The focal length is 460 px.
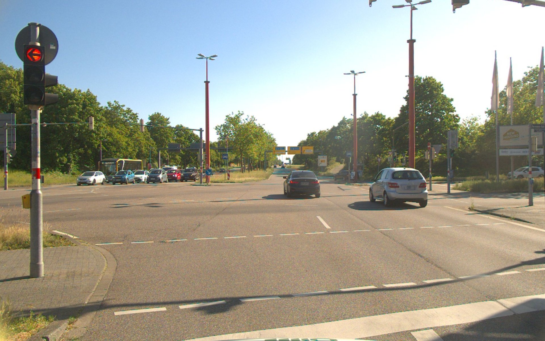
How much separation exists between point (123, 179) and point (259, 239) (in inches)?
1650

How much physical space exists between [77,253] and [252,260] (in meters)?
3.37

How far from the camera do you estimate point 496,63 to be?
115 feet

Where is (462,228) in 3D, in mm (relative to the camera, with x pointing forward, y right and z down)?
(12400, 5024, 1577)

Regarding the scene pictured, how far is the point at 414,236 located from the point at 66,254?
24.9 feet

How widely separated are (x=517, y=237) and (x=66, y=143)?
211 ft

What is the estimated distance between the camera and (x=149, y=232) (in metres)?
11.5

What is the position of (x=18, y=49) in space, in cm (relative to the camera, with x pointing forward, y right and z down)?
(662, -374, -162)

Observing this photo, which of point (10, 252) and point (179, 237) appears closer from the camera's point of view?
point (10, 252)

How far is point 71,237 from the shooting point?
10067mm

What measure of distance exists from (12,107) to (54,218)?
242ft

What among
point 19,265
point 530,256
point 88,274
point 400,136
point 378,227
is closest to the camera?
point 88,274

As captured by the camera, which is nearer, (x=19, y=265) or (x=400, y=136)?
(x=19, y=265)

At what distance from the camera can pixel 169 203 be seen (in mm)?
20263

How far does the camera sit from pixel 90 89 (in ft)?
217

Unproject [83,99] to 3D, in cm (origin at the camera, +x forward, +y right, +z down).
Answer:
(6307, -2658, -889)

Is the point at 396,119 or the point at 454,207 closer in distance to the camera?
the point at 454,207

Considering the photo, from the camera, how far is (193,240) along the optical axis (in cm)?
1012

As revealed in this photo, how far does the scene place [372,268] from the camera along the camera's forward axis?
7.34 m

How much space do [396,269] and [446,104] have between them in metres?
63.7

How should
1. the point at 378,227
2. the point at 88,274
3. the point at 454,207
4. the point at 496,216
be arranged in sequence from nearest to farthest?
1. the point at 88,274
2. the point at 378,227
3. the point at 496,216
4. the point at 454,207

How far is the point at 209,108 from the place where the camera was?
48006 mm

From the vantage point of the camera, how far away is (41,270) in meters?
6.60
